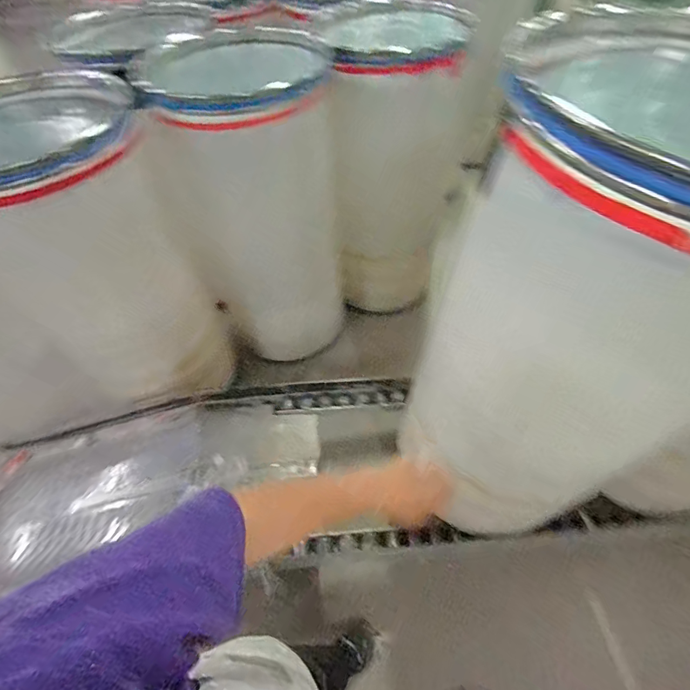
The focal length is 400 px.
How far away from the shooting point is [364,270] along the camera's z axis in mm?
1724

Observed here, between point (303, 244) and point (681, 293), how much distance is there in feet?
4.04

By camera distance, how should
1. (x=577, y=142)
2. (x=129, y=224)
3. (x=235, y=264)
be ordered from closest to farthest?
(x=577, y=142), (x=129, y=224), (x=235, y=264)

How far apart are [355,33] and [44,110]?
996 mm

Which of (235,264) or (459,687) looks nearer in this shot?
(459,687)

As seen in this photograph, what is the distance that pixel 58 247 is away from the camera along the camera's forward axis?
1294 millimetres

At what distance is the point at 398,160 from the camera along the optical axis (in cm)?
150.4

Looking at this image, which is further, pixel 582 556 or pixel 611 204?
pixel 582 556

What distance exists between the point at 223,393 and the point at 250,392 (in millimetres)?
98

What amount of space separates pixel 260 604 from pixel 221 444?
499 mm

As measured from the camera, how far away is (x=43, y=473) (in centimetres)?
152.5

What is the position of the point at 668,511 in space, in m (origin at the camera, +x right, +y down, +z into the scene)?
(0.891, 0.458, 1.117)

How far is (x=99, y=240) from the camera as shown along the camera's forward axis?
1.33 metres

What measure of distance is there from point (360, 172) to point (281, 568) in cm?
135.4

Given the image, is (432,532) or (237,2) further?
(237,2)

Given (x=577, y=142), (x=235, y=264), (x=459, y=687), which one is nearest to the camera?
(x=577, y=142)

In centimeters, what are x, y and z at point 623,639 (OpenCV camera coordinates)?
(73.2, 77.3, 106.3)

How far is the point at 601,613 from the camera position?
1092 mm

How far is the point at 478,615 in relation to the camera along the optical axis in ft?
3.73

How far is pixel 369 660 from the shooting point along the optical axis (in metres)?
1.11

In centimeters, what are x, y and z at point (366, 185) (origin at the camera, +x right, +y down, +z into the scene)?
(8.4, -61.2, 155.9)

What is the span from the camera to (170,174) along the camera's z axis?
1.25 meters

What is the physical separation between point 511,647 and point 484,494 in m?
0.42
